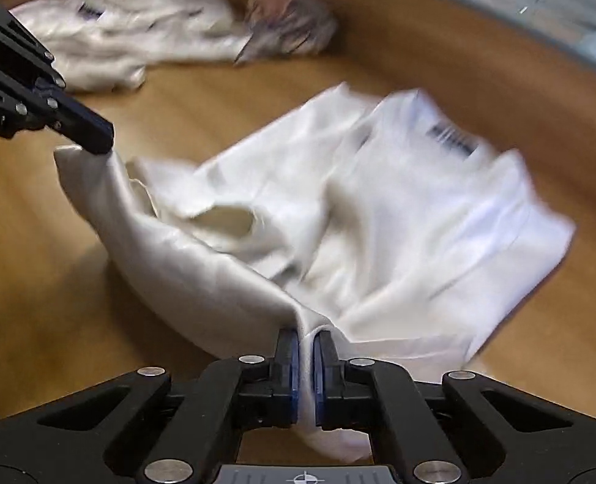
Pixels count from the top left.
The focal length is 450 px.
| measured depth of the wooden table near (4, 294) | 30.6 cm |
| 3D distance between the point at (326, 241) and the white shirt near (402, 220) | 7.0 cm |
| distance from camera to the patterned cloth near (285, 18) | 57.3 cm |
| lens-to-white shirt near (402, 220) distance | 37.3 cm |
